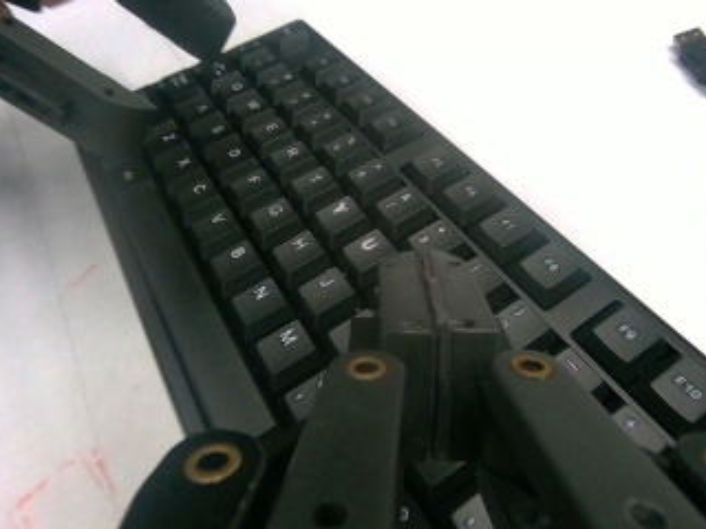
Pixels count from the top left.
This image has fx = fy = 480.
**Question:** How far off is the spot at x=314, y=307 from whoever took this picture? (Unit: millimetres)
**Answer:** 144 millimetres.

**Question:** Please tell me the depth of the spot at x=535, y=298 as seen from the camera. (Unit: millimetres)
**Answer:** 140 millimetres.

**Question:** The spot at x=135, y=389 and the spot at x=7, y=120: which is further from the camera?
**Answer:** The spot at x=7, y=120.

**Question:** am i right that the spot at x=398, y=208 is further from camera than the spot at x=519, y=320
Answer yes or no.
**Answer:** Yes.

**Question:** From the viewpoint of this shot, is the spot at x=38, y=461 under 200 millimetres away? Answer yes or no.
**Answer:** Yes.

